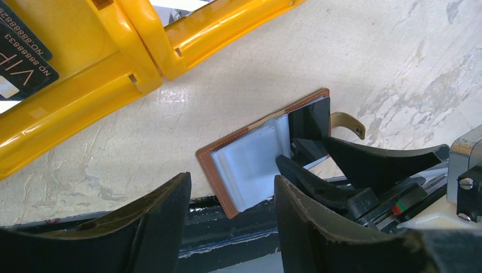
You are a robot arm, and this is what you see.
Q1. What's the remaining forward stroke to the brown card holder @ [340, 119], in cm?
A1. 13.8 centimeters.

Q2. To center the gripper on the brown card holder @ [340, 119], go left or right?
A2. Right.

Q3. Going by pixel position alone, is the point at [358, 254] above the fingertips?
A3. No.

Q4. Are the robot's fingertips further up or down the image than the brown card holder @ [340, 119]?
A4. Down.

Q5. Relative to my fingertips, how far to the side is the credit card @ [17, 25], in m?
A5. 0.112 meters to the left.

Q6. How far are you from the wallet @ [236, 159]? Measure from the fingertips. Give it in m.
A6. 0.098 meters.

